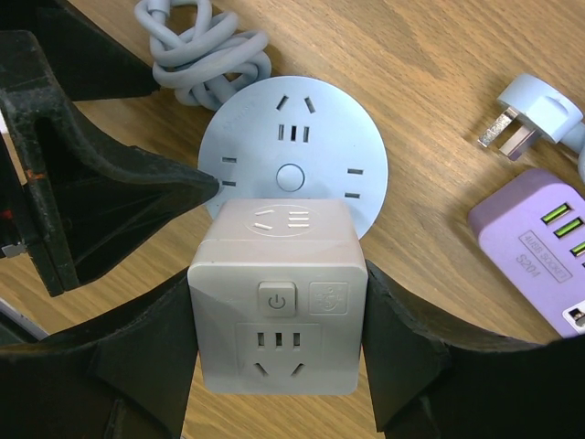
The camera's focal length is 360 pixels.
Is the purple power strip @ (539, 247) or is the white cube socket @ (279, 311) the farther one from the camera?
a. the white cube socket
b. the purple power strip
b
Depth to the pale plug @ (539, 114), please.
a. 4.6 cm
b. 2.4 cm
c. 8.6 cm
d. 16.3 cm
d
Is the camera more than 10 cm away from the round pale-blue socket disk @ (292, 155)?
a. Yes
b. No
a
